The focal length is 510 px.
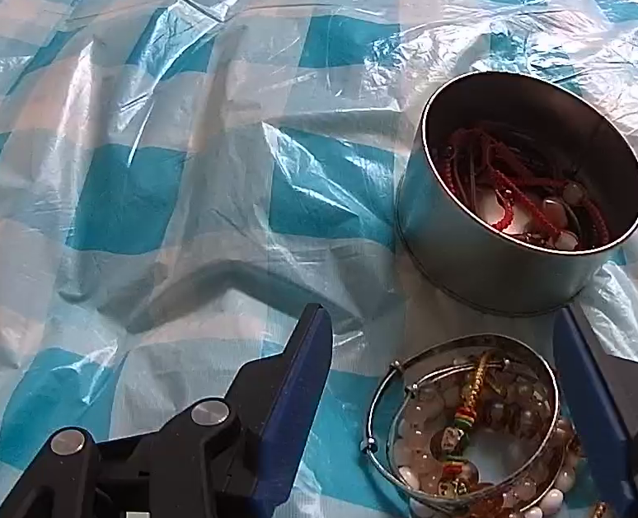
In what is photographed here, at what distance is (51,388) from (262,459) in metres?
0.14

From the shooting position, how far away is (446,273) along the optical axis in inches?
7.71

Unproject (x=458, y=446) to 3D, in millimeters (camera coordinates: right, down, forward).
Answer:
(41, 60, 149)

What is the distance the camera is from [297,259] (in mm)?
202

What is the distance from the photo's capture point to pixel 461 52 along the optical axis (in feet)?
0.88

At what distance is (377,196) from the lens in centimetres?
22.0

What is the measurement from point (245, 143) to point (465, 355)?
0.427ft

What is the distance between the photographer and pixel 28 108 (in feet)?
0.80

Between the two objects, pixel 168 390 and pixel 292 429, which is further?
pixel 168 390

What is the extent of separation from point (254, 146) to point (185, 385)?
0.11 meters

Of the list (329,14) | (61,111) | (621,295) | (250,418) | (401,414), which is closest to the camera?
(250,418)

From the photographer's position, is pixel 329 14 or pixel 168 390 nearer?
pixel 168 390

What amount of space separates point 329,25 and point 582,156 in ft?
0.56

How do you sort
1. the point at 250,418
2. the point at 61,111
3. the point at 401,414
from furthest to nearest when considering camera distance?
the point at 61,111
the point at 401,414
the point at 250,418

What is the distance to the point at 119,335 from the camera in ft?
0.68

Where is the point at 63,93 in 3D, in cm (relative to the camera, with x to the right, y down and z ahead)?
(-14.9, -8.4, 25.0)

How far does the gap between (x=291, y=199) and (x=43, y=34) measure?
24.3 centimetres

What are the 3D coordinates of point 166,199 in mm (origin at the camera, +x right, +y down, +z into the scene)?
(-72, -25, 229)

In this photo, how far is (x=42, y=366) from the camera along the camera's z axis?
0.18m

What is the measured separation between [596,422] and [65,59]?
312 mm

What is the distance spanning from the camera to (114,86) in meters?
0.26

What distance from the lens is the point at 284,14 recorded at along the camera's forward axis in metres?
0.30
